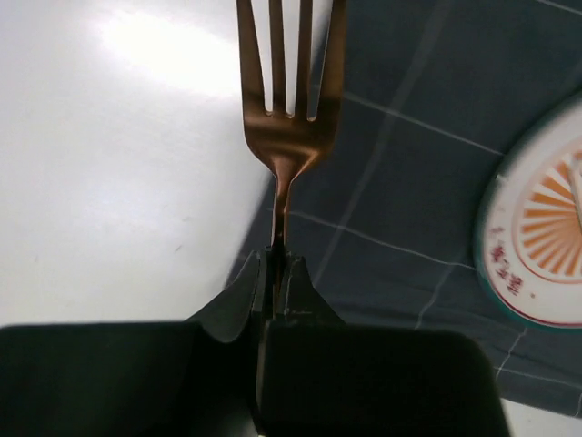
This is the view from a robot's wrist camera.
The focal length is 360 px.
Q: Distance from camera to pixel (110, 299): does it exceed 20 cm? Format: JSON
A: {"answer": true}
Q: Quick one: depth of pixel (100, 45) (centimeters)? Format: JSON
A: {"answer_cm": 21.4}
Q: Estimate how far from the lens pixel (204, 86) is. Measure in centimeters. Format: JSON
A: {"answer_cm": 22.6}
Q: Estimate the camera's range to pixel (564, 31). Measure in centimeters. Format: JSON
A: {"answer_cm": 21.5}
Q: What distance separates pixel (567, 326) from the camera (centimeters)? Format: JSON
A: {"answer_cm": 28.9}
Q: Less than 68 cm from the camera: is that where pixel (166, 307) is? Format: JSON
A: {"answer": true}
